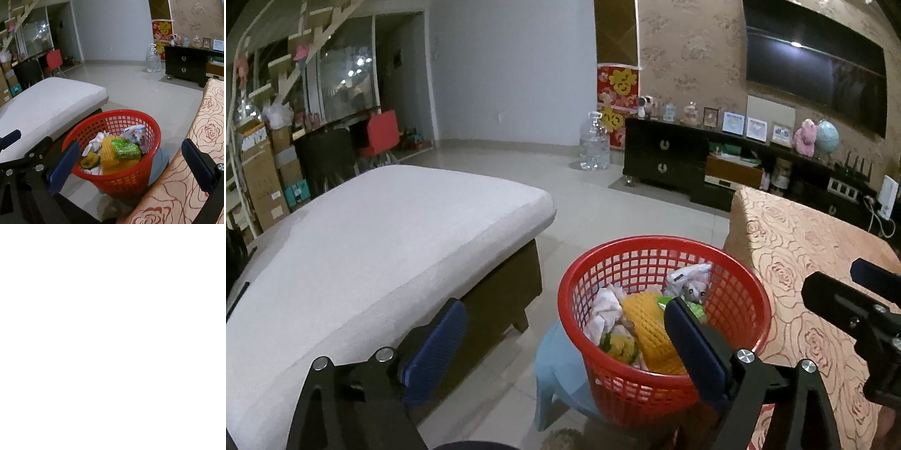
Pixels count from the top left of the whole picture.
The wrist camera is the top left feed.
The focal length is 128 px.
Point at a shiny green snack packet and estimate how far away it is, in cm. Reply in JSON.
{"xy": [125, 149], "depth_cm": 26.5}
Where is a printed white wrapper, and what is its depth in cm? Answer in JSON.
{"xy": [136, 133], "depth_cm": 29.4}
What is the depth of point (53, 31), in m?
3.586
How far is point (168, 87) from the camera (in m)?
1.409
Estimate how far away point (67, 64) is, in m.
3.710
